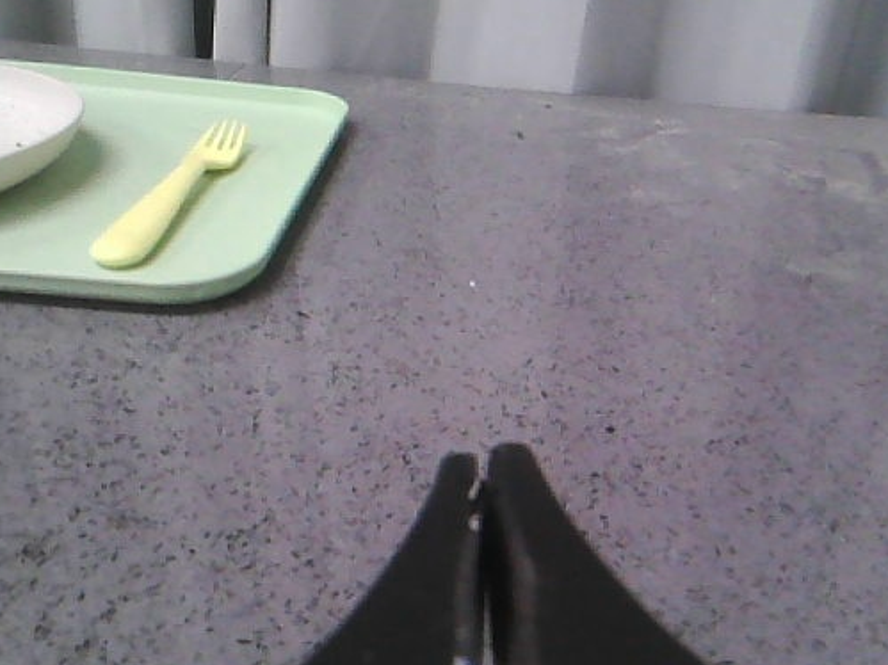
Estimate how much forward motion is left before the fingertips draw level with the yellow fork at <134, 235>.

Close to 0.248 m.

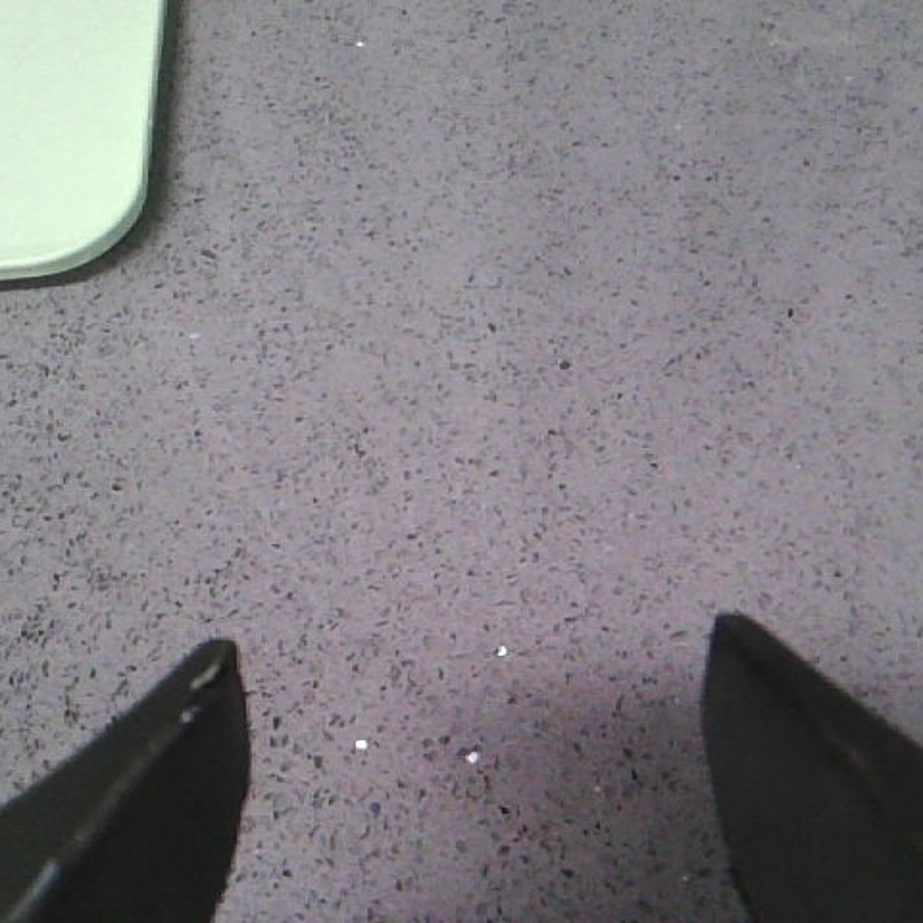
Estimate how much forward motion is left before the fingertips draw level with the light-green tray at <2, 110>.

Close to 0.272 m.

